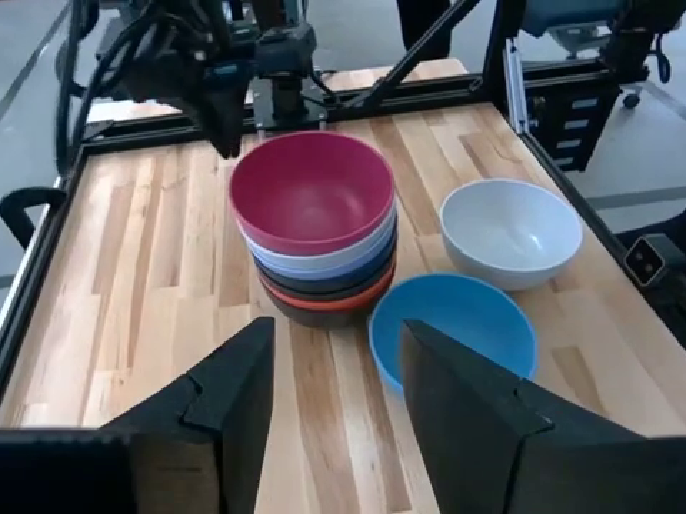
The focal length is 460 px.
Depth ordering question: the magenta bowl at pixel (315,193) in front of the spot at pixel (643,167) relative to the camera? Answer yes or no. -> Yes.
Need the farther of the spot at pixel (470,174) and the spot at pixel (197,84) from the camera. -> The spot at pixel (470,174).
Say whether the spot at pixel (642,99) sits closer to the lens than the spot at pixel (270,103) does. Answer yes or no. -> No.
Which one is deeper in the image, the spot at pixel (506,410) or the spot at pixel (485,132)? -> The spot at pixel (485,132).
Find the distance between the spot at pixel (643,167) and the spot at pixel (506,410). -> 2531mm.
